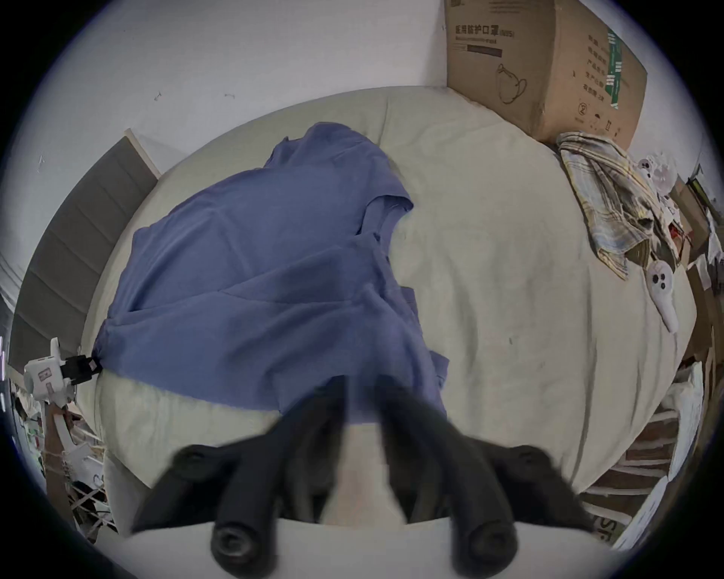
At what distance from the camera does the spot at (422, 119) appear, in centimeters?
37 cm
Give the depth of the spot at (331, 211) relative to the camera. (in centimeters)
22 cm
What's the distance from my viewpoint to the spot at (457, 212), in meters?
0.22 m
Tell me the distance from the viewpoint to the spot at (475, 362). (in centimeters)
15 cm
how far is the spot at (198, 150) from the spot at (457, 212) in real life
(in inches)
44 in
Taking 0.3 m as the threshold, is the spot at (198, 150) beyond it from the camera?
yes
